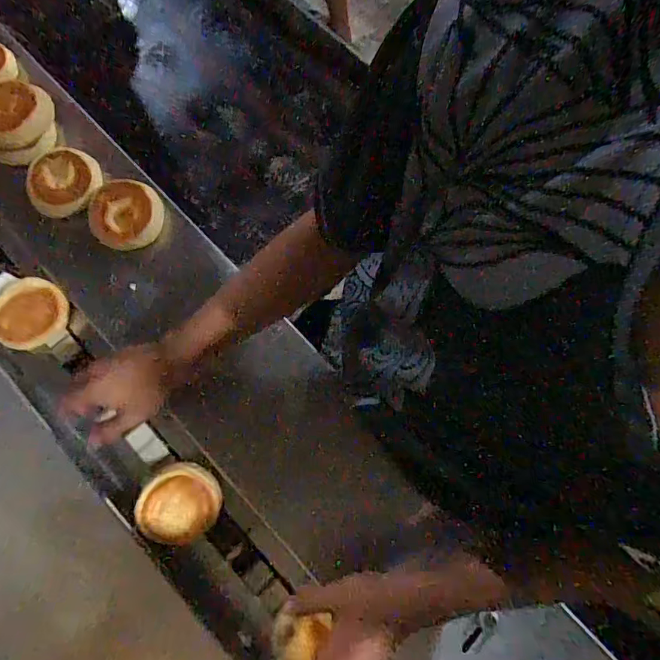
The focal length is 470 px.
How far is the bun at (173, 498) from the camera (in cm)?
50.5
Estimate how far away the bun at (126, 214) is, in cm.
54.8
